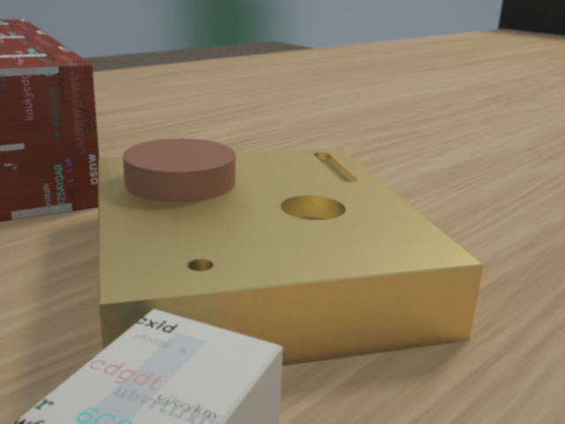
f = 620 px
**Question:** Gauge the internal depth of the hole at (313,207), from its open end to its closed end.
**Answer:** 10 millimetres.

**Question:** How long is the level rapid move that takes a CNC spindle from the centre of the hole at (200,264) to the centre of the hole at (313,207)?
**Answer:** 66 millimetres.

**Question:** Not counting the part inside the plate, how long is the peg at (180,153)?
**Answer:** 13 millimetres.

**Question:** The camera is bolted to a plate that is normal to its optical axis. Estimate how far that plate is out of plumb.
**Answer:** 23°.

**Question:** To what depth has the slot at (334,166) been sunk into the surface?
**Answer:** 4 millimetres.

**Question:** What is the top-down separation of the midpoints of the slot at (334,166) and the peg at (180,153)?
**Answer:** 76 millimetres.

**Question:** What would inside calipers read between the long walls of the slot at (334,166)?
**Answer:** 8 millimetres.

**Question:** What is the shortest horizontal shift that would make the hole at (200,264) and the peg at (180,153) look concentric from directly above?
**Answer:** 79 millimetres.

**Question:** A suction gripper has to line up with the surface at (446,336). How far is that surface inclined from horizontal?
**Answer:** 90°.

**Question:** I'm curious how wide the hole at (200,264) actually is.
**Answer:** 8 millimetres.

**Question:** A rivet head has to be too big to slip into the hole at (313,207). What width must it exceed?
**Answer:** 27 millimetres.

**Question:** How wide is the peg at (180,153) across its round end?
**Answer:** 48 millimetres.

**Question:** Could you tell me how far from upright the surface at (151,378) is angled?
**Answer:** 90°.

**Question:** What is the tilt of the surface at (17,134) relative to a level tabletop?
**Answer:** 90°.

